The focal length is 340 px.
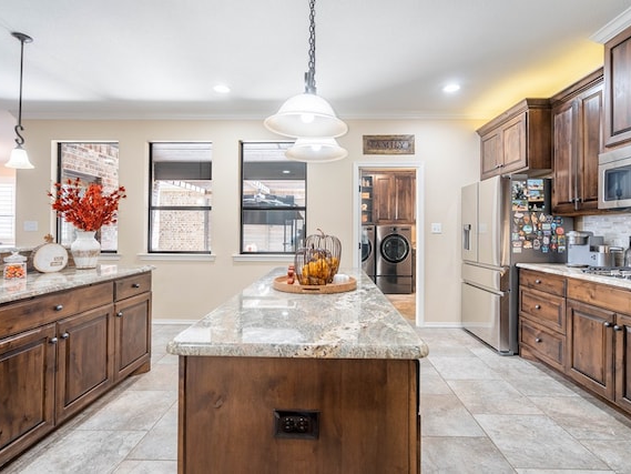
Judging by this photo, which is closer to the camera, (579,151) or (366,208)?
(579,151)

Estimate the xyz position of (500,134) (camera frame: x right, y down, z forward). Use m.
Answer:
(1.92, -1.06, 3.50)

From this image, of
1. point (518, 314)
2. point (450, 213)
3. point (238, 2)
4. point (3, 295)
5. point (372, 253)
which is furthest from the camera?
point (372, 253)

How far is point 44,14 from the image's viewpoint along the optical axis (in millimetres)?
2291

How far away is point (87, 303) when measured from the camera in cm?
208

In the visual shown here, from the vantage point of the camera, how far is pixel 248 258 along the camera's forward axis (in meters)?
4.10

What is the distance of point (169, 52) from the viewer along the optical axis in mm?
2732

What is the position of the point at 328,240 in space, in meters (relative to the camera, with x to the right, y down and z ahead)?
(0.15, 0.04, 3.70)

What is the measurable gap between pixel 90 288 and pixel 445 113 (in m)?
3.81

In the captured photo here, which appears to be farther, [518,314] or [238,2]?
[518,314]

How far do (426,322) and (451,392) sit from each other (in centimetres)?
166

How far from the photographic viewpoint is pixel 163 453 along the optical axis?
1.76m

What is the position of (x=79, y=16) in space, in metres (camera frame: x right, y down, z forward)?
(-1.56, -1.46, 2.29)

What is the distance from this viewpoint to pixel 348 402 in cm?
93

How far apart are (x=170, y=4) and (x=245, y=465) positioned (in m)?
2.51

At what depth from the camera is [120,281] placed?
2.39 metres

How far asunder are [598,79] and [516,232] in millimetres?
1301

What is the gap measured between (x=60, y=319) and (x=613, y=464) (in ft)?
9.55

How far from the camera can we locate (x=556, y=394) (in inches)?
92.9

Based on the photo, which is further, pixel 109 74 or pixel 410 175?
pixel 410 175

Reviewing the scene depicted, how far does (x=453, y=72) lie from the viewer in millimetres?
2994

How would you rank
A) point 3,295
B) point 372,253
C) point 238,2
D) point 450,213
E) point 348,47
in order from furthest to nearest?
point 372,253
point 450,213
point 348,47
point 238,2
point 3,295

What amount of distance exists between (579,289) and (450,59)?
2.01 m
